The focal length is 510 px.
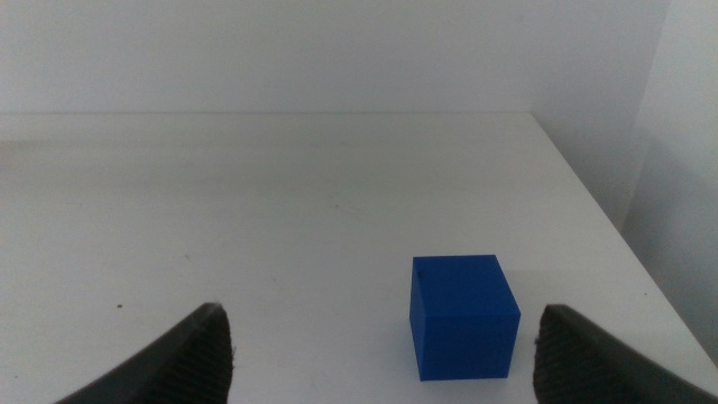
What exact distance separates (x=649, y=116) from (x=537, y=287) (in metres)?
0.397

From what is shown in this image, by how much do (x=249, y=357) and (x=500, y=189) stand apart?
27.9cm

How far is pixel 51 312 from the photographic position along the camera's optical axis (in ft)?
1.106

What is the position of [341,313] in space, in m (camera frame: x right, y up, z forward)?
(-0.006, -0.072, 0.333)

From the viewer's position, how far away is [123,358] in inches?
11.93

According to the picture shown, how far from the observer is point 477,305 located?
0.860ft

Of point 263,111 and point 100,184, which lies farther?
point 263,111

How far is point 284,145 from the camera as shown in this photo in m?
0.557

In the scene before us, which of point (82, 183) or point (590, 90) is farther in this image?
point (590, 90)

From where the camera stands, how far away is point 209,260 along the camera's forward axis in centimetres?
38.2

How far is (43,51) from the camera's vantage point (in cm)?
60.2

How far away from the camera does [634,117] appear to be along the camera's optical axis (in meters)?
0.642

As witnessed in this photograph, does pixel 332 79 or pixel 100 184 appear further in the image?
pixel 332 79

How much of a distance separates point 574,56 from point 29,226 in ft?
1.949

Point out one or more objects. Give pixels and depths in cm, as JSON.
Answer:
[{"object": "blue cube", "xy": [462, 317], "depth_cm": 25.6}]

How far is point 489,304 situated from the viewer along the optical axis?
0.862ft

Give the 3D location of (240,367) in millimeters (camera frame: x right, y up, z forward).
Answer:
(-64, -95, 296)

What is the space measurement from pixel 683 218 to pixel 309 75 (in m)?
0.458
